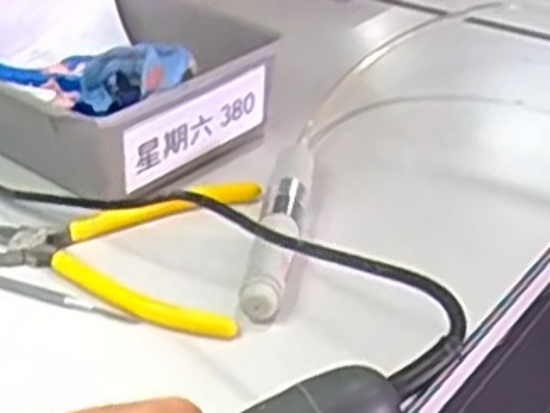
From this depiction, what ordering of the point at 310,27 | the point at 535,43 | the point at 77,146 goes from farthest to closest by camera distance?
the point at 310,27
the point at 535,43
the point at 77,146

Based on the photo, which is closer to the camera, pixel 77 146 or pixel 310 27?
pixel 77 146

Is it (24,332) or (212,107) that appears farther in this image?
(212,107)

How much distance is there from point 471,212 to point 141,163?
18.6cm

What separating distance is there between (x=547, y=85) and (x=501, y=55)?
5.0 cm

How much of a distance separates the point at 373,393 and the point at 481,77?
60.0 cm

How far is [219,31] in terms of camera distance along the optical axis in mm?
651

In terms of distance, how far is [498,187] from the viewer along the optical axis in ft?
1.90

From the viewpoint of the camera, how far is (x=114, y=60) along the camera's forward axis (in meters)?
0.59

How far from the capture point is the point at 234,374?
0.44m

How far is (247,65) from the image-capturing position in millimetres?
586

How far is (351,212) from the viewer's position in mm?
557

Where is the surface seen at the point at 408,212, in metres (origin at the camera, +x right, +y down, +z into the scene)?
(0.075, 0.003, 0.563)

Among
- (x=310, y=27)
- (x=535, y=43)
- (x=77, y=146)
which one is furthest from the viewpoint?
(x=310, y=27)

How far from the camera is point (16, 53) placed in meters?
0.65

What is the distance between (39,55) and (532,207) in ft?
1.06

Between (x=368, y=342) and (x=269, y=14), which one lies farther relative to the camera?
(x=269, y=14)

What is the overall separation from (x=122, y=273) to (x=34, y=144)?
107 millimetres

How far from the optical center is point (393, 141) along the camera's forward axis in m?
0.64

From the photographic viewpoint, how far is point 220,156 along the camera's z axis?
63.5 centimetres

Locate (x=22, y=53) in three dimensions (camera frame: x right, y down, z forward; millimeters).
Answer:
(-164, -99, 653)

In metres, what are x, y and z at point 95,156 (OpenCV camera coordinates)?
(-0.096, -0.027, 0.537)

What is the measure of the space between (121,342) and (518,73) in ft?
1.53
